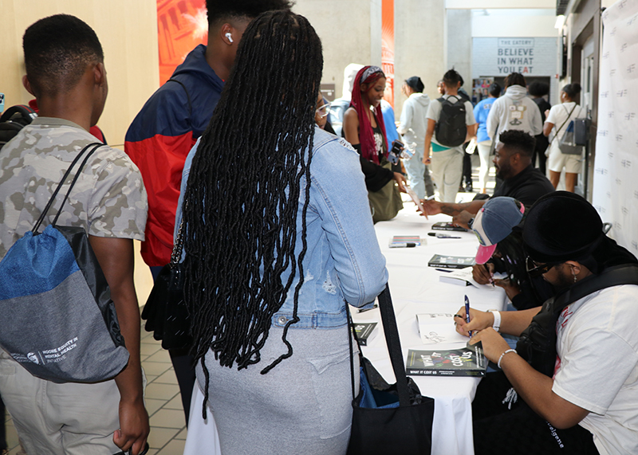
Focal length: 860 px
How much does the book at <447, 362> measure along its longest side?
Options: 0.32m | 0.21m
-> 0.21m
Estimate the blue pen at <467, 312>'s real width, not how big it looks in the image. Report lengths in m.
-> 0.01m.
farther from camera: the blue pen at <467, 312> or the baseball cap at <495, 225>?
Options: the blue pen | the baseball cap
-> the baseball cap
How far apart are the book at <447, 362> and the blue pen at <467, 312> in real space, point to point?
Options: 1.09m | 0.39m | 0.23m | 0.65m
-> 0.23m
